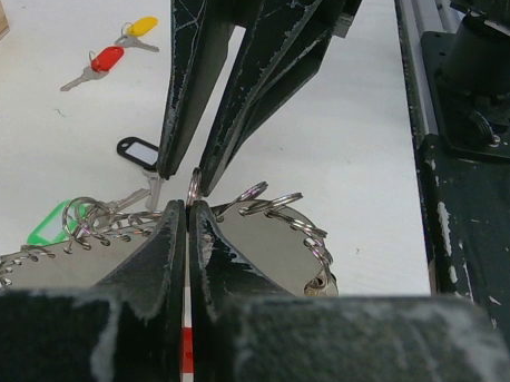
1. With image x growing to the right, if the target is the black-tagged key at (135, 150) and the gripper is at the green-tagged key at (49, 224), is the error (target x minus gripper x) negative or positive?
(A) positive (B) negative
A
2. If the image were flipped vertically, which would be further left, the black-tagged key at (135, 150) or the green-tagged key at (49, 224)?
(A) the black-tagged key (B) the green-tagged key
B
